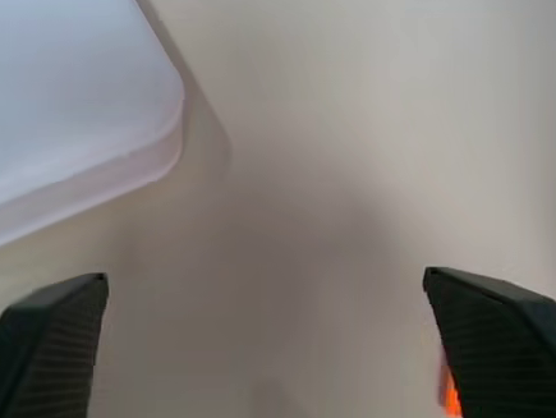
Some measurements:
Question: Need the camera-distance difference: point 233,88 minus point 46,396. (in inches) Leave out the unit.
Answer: 3.8

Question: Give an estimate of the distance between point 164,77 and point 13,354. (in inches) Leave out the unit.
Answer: 3.1

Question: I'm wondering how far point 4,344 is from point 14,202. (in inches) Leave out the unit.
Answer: 2.0

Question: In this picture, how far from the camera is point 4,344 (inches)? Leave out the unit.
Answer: 2.4

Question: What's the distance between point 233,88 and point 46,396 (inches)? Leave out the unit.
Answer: 4.5

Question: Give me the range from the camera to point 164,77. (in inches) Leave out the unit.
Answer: 4.8

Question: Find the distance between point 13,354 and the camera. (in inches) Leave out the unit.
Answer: 2.4

